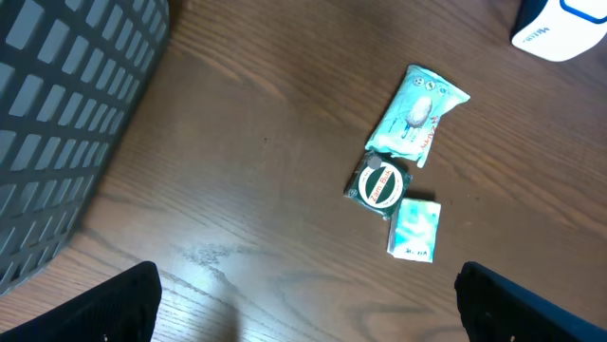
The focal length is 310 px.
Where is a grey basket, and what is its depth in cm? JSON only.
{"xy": [82, 47], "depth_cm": 21.3}
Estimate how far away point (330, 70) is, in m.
0.398
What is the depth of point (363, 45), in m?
0.404
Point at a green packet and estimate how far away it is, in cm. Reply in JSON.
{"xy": [377, 184], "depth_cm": 37.7}
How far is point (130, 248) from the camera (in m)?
0.368
